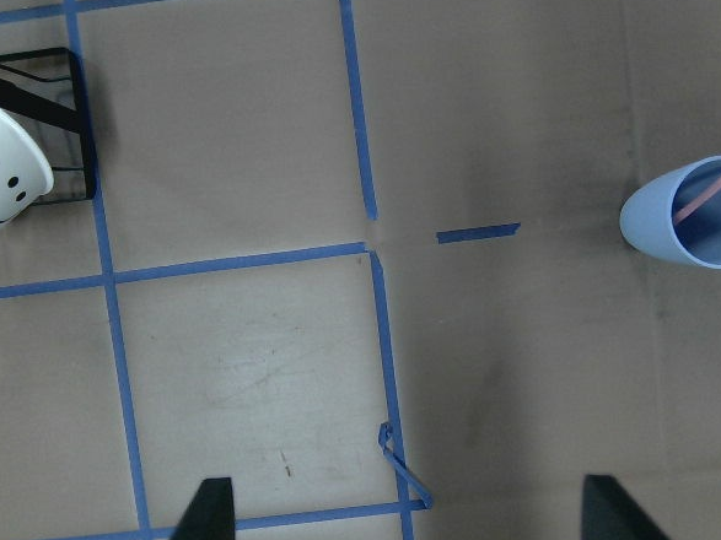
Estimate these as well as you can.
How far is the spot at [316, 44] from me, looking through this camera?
496 mm.

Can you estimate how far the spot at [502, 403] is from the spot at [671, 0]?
378 mm.

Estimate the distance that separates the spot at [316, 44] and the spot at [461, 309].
264 mm.

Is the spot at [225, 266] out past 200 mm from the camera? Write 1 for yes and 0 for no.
1

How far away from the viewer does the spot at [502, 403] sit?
507 mm.

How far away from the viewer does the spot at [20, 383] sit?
520 mm.

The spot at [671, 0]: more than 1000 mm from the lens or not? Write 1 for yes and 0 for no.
0

